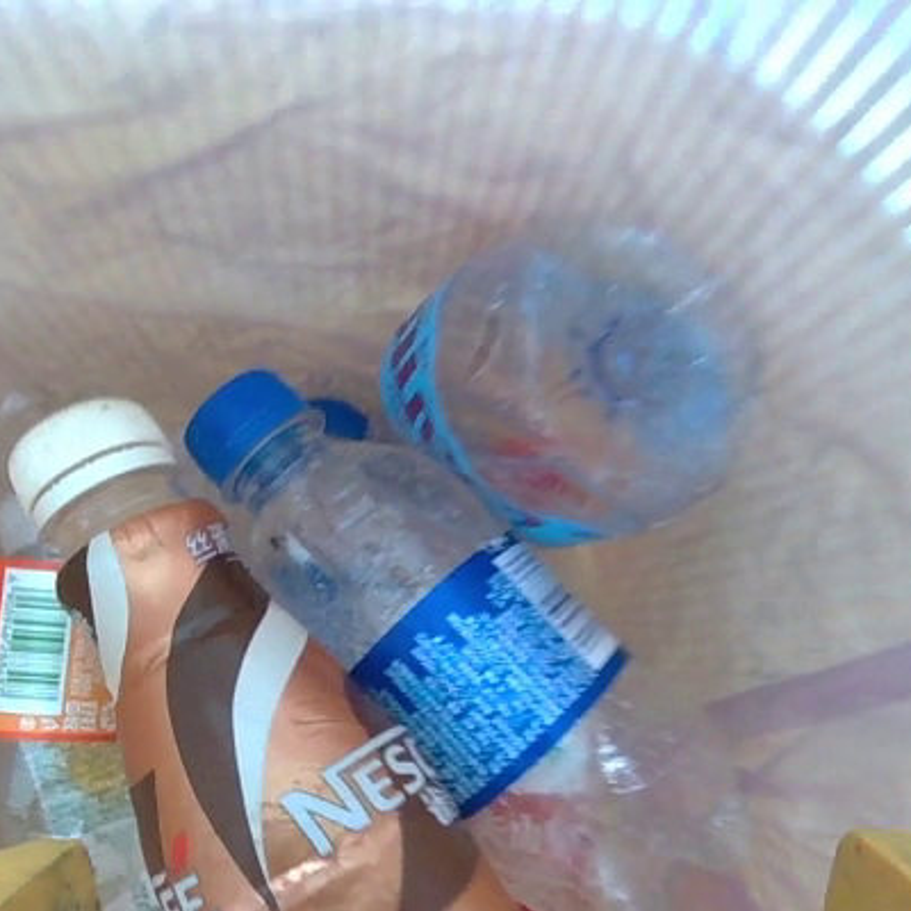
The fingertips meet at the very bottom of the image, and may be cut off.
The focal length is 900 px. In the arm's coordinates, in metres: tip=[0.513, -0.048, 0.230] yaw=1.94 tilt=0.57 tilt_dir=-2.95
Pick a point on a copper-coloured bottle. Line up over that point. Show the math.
Copper-coloured bottle: pixel (319, 846)
Spot straight below the gripper: (418, 781)
Gap right in the picture ≈ -0.018 m
Gap up in the picture ≈ -0.009 m
Picture right, in the arm's axes = (cos(yaw), sin(yaw)) = (cos(1.94), sin(1.94)) = (-0.361, 0.933)
Picture up, in the arm's axes = (-sin(yaw), cos(yaw)) = (-0.933, -0.361)
Move = gap right × picture right + gap up × picture up = -0.018 × (-0.361, 0.933) + (-0.009) × (-0.933, -0.361) = (0.015, -0.014) m
Goal = tip + move = (0.513, -0.048) + (0.015, -0.014) = (0.528, -0.062) m
Length of the move = √(0.015² + (-0.014)²) = 0.021 m
Lined up already (within 0.02 m)? 0.021 ≥ 0.02, so no
